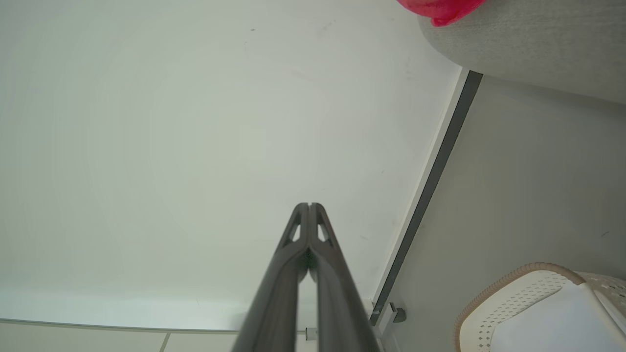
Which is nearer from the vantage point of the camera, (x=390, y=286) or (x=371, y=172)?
(x=371, y=172)

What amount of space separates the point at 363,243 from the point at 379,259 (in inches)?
4.83

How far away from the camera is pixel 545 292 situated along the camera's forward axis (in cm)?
38.6

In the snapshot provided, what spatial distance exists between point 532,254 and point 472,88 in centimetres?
42.9

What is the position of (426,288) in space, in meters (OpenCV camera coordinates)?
(0.387, 0.317, 0.808)

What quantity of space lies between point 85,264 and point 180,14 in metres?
0.913

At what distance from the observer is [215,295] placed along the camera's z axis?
1000 mm

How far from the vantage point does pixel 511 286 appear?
380mm

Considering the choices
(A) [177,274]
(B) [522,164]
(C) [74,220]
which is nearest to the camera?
(B) [522,164]

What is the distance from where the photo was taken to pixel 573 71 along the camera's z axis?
178mm

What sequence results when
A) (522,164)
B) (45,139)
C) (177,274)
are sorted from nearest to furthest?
(522,164) → (45,139) → (177,274)

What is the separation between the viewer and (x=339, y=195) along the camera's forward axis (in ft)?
2.558

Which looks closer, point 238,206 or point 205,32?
point 205,32

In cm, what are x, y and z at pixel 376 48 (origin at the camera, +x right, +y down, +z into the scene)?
(15.0, -34.8, 56.2)

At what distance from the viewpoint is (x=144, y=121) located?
611mm

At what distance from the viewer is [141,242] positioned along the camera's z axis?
815 millimetres

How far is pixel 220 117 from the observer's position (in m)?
0.622

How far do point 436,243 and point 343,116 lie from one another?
19.86 inches

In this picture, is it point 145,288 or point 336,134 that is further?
point 145,288

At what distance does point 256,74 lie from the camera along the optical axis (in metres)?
0.574

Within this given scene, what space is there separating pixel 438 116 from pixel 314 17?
0.412 m

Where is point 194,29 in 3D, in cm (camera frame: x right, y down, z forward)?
(-25.9, -36.4, 51.6)

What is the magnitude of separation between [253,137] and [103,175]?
1.487ft
